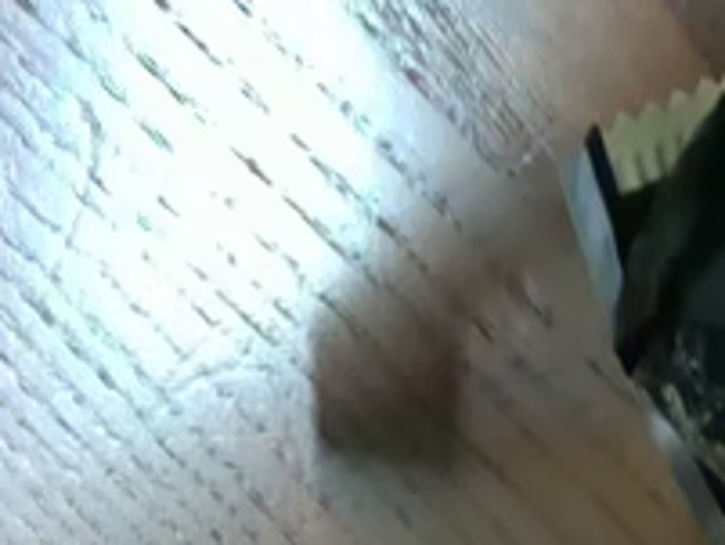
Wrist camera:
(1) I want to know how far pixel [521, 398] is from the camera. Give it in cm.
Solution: 10.7 centimetres
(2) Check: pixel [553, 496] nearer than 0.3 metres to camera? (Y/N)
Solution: Y
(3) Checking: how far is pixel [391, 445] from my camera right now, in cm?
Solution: 11.6 centimetres
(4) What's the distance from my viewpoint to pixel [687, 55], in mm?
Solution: 88 millimetres
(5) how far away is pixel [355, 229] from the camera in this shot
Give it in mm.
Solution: 108 millimetres
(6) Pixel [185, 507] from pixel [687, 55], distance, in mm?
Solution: 73 millimetres
